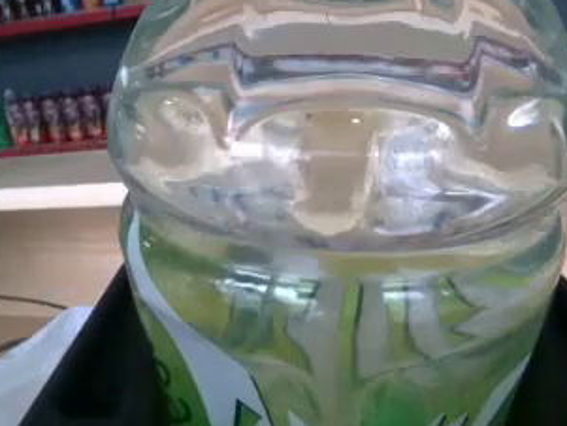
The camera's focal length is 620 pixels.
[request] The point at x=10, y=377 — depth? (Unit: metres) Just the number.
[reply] 0.361
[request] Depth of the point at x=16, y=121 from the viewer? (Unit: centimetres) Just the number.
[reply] 203.4
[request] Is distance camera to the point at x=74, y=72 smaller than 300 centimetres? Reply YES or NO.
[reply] YES.
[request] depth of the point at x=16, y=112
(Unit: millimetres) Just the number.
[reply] 2028
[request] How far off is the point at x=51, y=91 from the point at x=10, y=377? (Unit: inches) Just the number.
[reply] 76.6
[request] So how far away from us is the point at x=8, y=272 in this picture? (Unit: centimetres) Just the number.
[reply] 67.5
